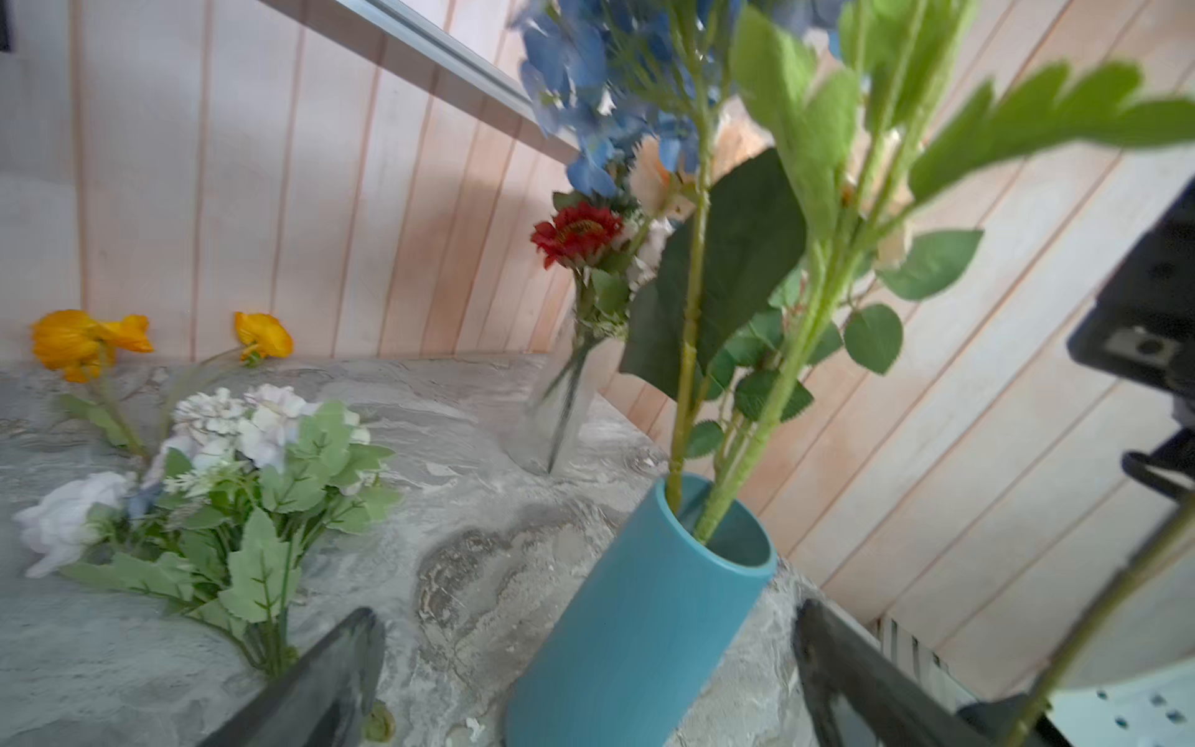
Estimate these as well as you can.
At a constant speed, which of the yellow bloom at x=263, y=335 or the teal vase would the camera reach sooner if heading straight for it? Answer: the teal vase
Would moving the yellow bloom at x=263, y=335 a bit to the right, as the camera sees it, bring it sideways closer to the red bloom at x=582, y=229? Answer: yes
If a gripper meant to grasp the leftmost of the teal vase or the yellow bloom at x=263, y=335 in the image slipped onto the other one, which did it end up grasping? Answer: the teal vase
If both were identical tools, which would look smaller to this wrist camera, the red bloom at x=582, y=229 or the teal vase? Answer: the red bloom
